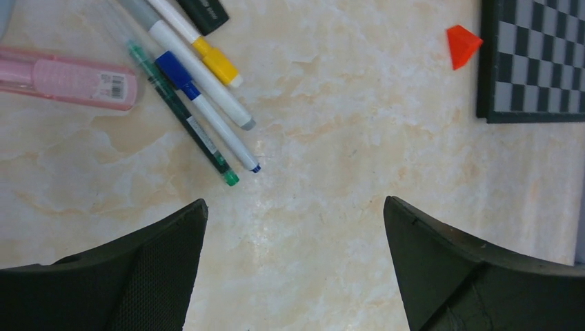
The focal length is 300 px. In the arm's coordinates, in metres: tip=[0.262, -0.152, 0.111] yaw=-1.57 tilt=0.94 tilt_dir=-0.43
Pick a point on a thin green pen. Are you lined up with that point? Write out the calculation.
Thin green pen: at (114, 24)
Spot straight below the gripper: (235, 184)
Gap right in the image ≈ -0.080 m
Gap up in the image ≈ 0.105 m
Image right, in the arm's axes = (cos(yaw), sin(yaw)) = (cos(-1.57), sin(-1.57)) = (0.001, -1.000)
Image up, in the arm's axes = (-sin(yaw), cos(yaw)) = (1.000, 0.001)
Move = gap right * image right + gap up * image up = -0.080 * (0.001, -1.000) + 0.105 * (1.000, 0.001) = (0.105, 0.080) m
New position = tip + move = (0.262, -0.152) + (0.105, 0.080) = (0.367, -0.072) m
Length of the move = sqrt(0.105^2 + 0.080^2) = 0.132 m
Lined up (within 0.02 m)? 0.132 >= 0.02, so no
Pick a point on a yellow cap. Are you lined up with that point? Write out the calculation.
Yellow cap: at (216, 61)
Spot straight below the gripper: (235, 184)
Gap right in the image ≈ -0.019 m
Gap up in the image ≈ 0.089 m
Image right, in the arm's axes = (cos(yaw), sin(yaw)) = (cos(-1.57), sin(-1.57)) = (0.001, -1.000)
Image up, in the arm's axes = (-sin(yaw), cos(yaw)) = (1.000, 0.001)
Move = gap right * image right + gap up * image up = -0.019 * (0.001, -1.000) + 0.089 * (1.000, 0.001) = (0.089, 0.019) m
New position = tip + move = (0.262, -0.152) + (0.089, 0.019) = (0.351, -0.133) m
Length of the move = sqrt(0.089^2 + 0.019^2) = 0.091 m
Lined up (within 0.02 m)? 0.091 >= 0.02, so no
